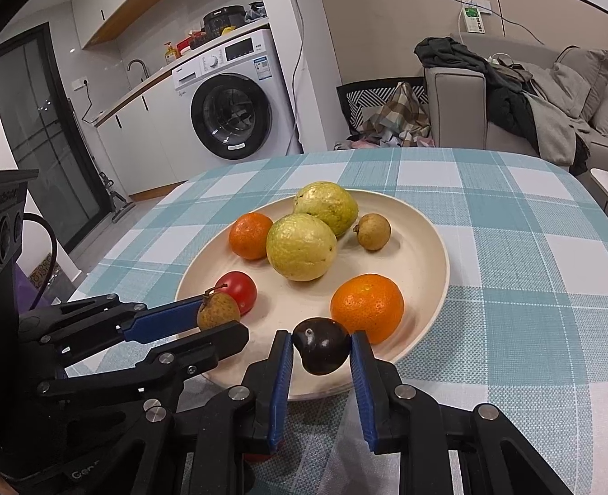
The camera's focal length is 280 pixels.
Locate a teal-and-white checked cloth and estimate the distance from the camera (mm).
<529, 286>, 154 millimetres
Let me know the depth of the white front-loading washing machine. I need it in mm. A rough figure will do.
about 1455 millimetres
